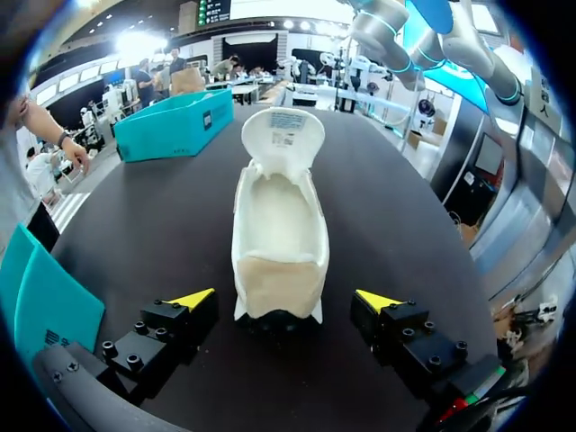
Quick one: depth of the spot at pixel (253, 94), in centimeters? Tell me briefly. Around 186.0cm.
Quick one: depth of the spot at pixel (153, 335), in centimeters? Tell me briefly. Around 5.1cm.
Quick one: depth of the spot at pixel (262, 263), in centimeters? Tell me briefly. Around 10.7cm.
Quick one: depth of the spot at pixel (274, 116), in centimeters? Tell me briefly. Around 15.7cm.
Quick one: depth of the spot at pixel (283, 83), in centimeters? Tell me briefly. Around 358.2cm.
